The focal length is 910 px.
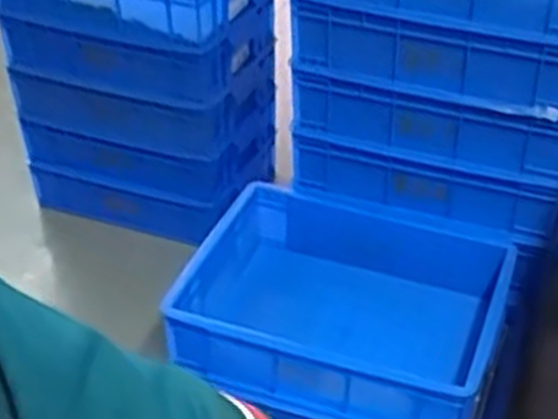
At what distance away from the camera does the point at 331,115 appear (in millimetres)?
1261

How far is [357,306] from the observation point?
1358 mm

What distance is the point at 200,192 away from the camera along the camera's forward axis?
1634 millimetres

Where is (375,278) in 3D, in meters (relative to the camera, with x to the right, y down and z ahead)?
(0.143, 0.103, 1.345)

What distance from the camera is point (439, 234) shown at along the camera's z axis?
1.285 m

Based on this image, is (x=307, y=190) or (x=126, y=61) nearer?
(x=307, y=190)

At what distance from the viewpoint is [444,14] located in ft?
3.688

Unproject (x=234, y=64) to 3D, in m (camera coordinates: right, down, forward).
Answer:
(-0.074, -0.246, 1.563)

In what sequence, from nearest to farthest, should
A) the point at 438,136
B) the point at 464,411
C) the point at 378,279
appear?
the point at 464,411 < the point at 438,136 < the point at 378,279

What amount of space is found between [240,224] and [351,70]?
269 millimetres

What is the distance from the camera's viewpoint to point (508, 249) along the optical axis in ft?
4.114

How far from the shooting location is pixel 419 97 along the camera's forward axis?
1.190m

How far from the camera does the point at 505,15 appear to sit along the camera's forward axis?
1091 mm

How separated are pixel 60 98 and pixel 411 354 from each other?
0.760 m

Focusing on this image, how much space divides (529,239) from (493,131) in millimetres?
173

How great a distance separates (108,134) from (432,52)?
27.85 inches

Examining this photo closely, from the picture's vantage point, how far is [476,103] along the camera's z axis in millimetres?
1163

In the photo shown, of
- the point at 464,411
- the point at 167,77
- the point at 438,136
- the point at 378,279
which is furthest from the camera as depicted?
the point at 167,77

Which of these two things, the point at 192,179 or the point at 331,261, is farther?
the point at 192,179

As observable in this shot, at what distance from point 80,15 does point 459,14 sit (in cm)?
67.6

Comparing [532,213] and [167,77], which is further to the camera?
[167,77]

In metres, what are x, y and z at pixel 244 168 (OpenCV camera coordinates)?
(-0.062, -0.075, 1.684)

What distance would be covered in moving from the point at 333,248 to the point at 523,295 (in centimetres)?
29.0
